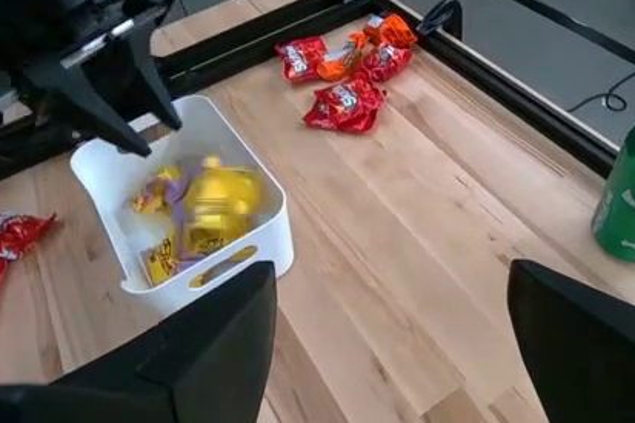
[request] Do you know how wide the shiny red candy packet at pixel x=303, y=51 is in centimetres?
[reply] 5.2 cm
[request] what depth is the shiny red candy packet at pixel x=303, y=51 at
Report lengths in centimetres.
[reply] 63.6 cm
[request] Find the distance between the white bin at pixel x=113, y=171 and the shiny red candy packet at pixel x=303, y=51. Report lengths in centimetres.
[reply] 27.9 cm
